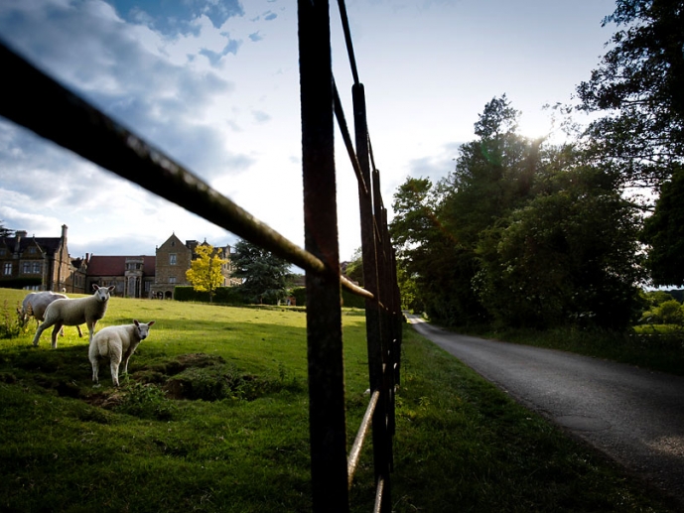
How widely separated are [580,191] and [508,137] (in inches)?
602

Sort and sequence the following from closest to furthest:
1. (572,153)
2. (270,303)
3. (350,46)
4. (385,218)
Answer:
1. (350,46)
2. (385,218)
3. (572,153)
4. (270,303)

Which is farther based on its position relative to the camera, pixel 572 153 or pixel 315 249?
pixel 572 153

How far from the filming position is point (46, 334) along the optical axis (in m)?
9.02

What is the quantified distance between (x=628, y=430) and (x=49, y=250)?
216 ft

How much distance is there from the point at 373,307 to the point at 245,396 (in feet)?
15.2

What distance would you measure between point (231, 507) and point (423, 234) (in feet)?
102

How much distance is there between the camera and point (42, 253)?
52461 millimetres

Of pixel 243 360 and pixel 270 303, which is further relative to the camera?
pixel 270 303

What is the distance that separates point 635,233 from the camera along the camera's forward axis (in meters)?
14.3

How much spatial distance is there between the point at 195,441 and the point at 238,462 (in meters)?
0.68

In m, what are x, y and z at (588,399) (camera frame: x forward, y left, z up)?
(7.08, -4.24, -2.46)

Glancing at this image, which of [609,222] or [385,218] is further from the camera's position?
[609,222]

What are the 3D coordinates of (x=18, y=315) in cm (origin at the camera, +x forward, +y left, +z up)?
(866, 713, -129)

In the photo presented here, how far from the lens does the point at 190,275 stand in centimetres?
4492

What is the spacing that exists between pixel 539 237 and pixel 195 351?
15.7 metres

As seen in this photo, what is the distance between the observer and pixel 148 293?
2587 inches

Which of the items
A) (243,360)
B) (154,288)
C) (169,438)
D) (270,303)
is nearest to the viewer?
(169,438)

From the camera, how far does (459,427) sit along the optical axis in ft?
17.3

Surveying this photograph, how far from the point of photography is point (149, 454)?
12.6ft

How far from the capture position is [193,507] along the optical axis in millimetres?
3083

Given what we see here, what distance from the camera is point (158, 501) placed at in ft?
10.2

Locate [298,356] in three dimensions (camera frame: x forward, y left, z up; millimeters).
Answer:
(10166, 1111, -2537)
